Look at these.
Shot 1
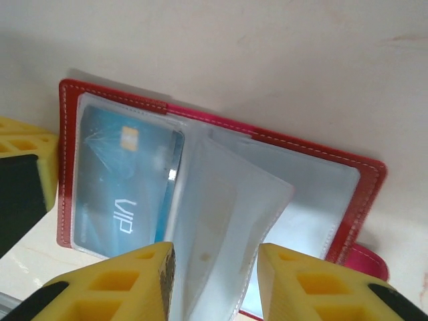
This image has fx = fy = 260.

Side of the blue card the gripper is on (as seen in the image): right
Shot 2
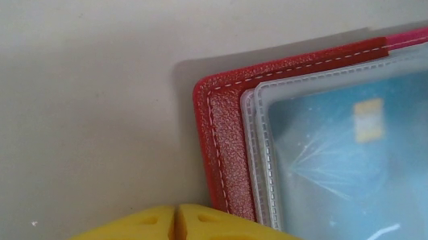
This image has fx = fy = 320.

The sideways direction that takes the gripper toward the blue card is right.
